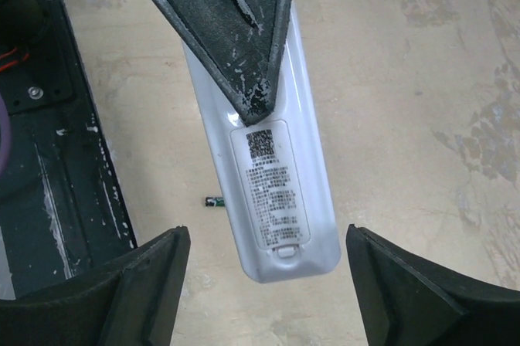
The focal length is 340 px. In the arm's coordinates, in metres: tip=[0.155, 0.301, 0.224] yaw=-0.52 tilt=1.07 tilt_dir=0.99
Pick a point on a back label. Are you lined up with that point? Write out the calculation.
Back label: at (273, 188)
Spot straight below the gripper: (268, 224)
Gap right in the image ~ 0.001 m
Gap up in the image ~ 0.014 m
Image right, in the arm's axes = (cos(yaw), sin(yaw)) = (cos(-0.52), sin(-0.52)) = (0.868, -0.497)
Image up, in the arm's axes = (-sin(yaw), cos(yaw)) = (0.497, 0.868)
Move = gap right * image right + gap up * image up = 0.001 * (0.868, -0.497) + 0.014 * (0.497, 0.868) = (0.008, 0.012) m
Goal = tip + move = (0.155, 0.301) + (0.008, 0.012) = (0.163, 0.313) m
Distance to move = sqrt(0.008**2 + 0.012**2) = 0.014 m
Lined up (within 0.02 m)? 0.014 < 0.02, so yes
